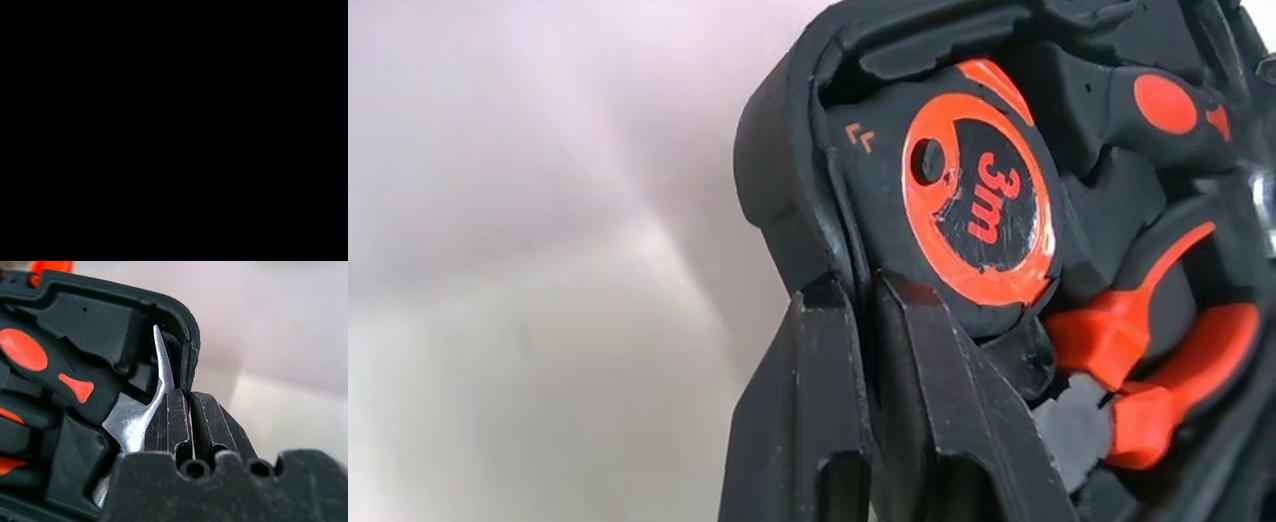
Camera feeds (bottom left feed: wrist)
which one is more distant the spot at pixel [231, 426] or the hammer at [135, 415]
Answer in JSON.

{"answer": "hammer at [135, 415]"}

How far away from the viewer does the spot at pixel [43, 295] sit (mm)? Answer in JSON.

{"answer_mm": 129}

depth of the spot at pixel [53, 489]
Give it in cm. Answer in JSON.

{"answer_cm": 12.6}

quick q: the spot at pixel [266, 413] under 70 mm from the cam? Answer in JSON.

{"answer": false}

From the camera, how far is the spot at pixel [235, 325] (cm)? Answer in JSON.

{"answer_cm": 19.1}

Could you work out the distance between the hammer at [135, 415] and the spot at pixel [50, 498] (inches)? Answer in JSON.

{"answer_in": 2.8}

